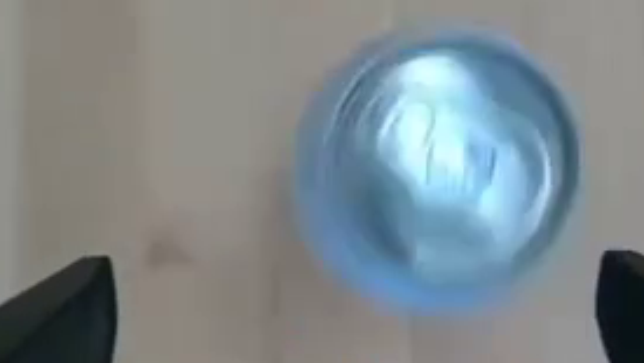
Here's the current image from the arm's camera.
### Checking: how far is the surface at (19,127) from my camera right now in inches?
10.8 inches

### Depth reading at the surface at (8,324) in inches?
3.2 inches

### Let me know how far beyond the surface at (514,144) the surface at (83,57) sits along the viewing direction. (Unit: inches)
4.5 inches

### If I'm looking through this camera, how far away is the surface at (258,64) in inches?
11.1 inches

